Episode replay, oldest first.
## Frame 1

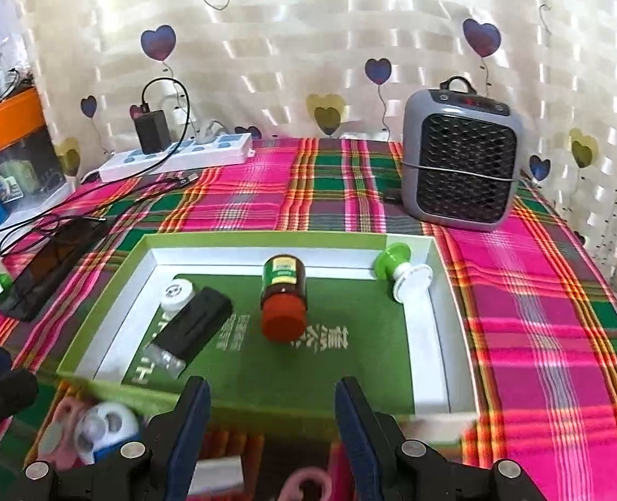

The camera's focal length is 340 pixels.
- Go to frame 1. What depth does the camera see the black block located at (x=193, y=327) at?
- About 0.199 meters
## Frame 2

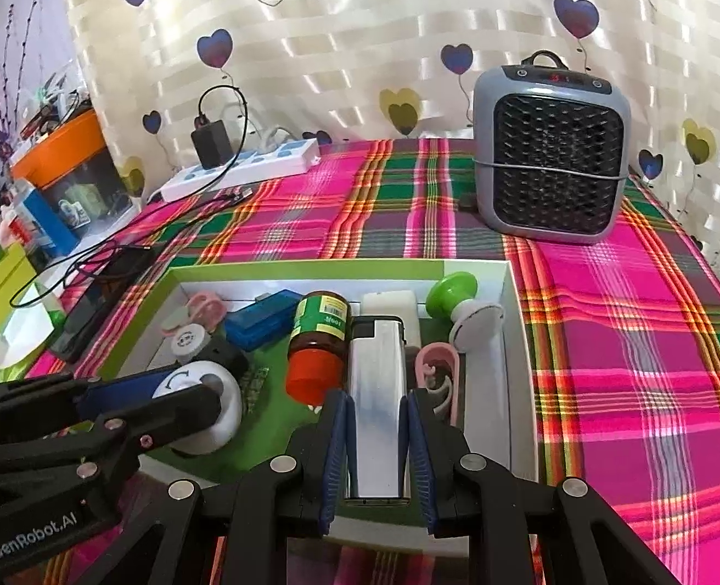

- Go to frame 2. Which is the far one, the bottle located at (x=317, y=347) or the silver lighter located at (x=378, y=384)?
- The bottle
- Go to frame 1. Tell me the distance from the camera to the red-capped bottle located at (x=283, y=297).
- About 0.203 meters
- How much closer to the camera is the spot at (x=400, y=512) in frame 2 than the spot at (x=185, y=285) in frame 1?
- 0.112 meters
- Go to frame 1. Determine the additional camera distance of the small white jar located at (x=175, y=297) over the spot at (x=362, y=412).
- About 0.132 meters
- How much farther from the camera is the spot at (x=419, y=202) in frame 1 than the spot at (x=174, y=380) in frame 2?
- 0.176 meters
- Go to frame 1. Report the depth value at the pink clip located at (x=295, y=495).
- About 0.131 meters
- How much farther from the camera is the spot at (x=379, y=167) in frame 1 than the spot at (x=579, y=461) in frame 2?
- 0.326 meters
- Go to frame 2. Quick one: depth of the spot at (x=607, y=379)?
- About 0.142 meters
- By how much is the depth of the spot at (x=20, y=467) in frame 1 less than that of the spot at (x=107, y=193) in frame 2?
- 0.331 meters
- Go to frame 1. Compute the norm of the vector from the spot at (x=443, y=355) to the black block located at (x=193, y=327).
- About 0.163 meters
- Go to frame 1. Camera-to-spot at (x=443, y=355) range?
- About 0.197 meters
